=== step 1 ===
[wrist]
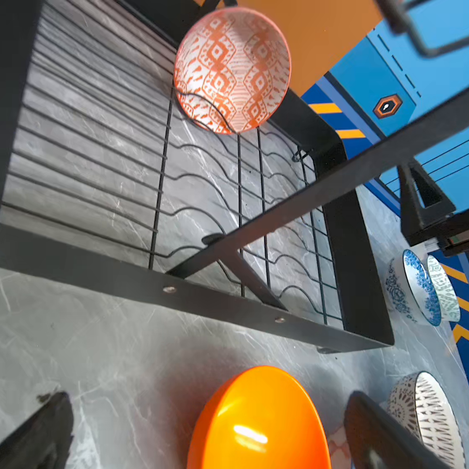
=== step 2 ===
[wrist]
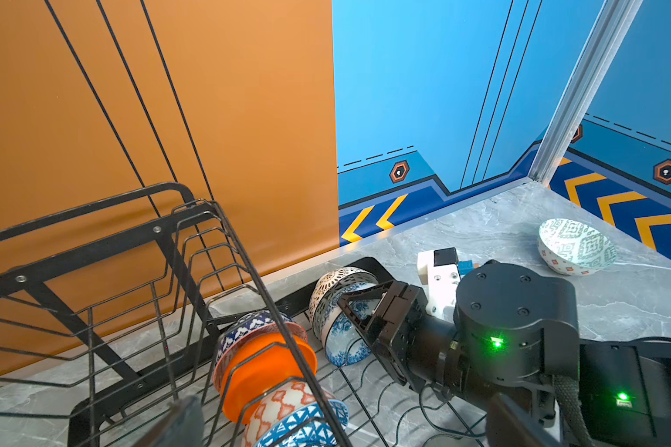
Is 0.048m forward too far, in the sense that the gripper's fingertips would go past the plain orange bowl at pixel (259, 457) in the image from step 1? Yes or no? no
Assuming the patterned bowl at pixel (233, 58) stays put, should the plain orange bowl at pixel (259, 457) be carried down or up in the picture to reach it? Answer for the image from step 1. up
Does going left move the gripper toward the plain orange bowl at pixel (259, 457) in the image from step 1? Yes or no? no
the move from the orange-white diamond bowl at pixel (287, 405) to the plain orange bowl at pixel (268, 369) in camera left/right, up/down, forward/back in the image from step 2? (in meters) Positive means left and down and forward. [0.029, -0.014, 0.044]
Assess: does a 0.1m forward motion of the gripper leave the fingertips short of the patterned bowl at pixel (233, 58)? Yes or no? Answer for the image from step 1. yes
